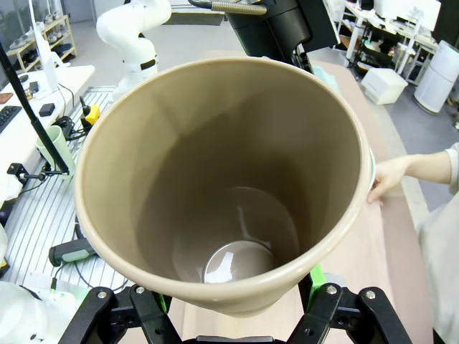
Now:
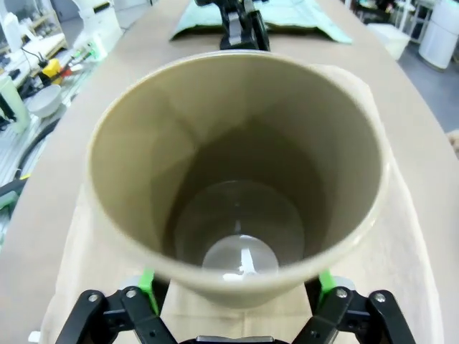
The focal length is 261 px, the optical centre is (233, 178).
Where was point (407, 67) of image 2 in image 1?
[401, 109]
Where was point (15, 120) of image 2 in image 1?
[68, 173]
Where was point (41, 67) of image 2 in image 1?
[84, 113]
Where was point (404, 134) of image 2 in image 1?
[391, 242]
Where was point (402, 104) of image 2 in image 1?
[394, 215]
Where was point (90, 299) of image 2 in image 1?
on the gripper
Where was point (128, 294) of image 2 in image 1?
on the gripper
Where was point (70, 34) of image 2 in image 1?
[78, 40]
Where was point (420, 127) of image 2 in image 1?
[402, 235]
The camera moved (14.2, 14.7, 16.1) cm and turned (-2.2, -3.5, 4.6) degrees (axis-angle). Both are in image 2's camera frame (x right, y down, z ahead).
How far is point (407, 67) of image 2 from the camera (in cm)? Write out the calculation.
In image 1: (401, 109)
Lens distortion: too large to triangulate
Estimated depth ≈ 202.5 cm
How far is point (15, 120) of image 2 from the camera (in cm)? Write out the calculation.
In image 1: (68, 173)
Lens distortion: too large to triangulate
Estimated depth ≈ 49.2 cm
